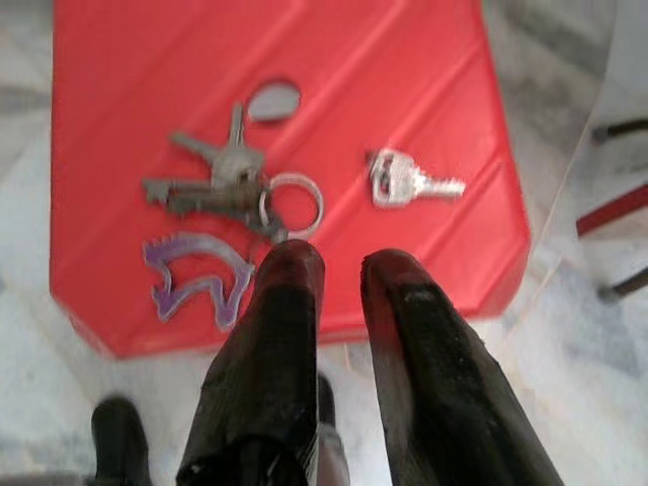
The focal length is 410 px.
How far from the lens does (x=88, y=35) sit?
0.24 metres

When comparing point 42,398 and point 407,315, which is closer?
point 407,315

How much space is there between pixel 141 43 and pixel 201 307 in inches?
6.27

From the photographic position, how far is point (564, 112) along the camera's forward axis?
69.0cm

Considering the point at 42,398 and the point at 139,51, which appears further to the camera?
the point at 42,398

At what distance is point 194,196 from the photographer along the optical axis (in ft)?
0.69

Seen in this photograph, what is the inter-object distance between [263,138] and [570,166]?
640 mm

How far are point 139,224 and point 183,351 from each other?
0.07m

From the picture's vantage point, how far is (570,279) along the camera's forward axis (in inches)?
25.55

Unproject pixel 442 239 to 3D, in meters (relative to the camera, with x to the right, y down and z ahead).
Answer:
(0.063, 0.000, 0.210)

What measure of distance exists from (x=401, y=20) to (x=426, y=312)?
0.22 meters

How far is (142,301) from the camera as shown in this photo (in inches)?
8.37

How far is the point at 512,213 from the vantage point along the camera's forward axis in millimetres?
213

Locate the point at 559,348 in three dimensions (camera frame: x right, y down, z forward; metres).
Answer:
(0.371, 0.170, 0.633)

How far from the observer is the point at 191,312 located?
0.21 metres

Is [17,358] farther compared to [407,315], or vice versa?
[17,358]

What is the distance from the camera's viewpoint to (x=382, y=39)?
0.23 meters
